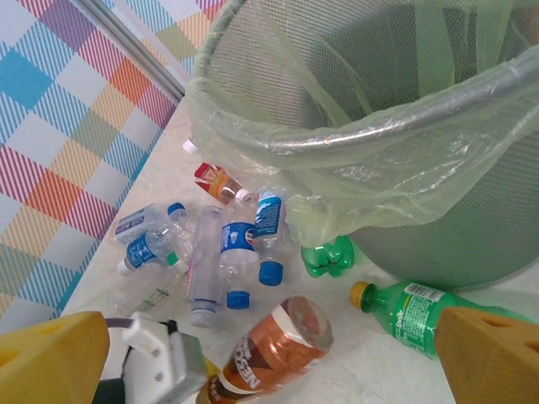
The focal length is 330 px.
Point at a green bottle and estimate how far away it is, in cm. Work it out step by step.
Pixel: (407, 307)
Edges: (427, 355), (445, 292)
Size in the image = √((445 - 427)² + (355 - 292)²) = 66 px
Actual size ≈ 5.8 cm
Depth = focal length × actual size / size in the image = 330 × 5.8 / 66 = 29.0 cm
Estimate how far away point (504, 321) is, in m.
0.079
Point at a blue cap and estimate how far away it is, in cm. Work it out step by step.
Pixel: (270, 275)
Edges: (270, 261), (270, 285)
Size in the image = 285 - 261 = 24 px
Actual size ≈ 3.1 cm
Depth = focal length × actual size / size in the image = 330 × 3.1 / 24 = 42.6 cm
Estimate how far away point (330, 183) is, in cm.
16.9
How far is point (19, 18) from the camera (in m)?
0.666
